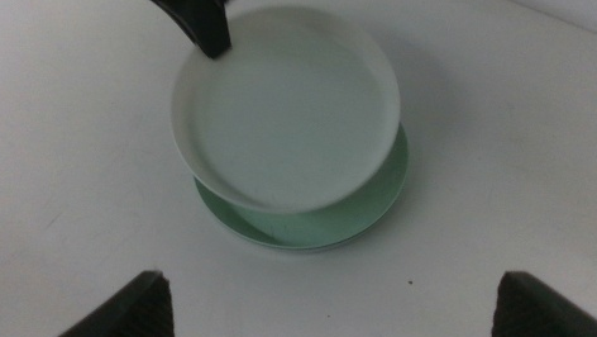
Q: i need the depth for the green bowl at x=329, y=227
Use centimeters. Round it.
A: 46 centimeters
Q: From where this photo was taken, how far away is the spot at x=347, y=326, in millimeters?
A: 422 millimeters
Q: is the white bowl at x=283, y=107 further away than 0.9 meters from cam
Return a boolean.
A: false
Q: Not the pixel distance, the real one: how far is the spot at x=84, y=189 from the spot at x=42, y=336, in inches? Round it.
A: 5 inches
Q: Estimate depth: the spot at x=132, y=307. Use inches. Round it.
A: 4 inches
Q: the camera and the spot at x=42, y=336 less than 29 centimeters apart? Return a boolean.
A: false
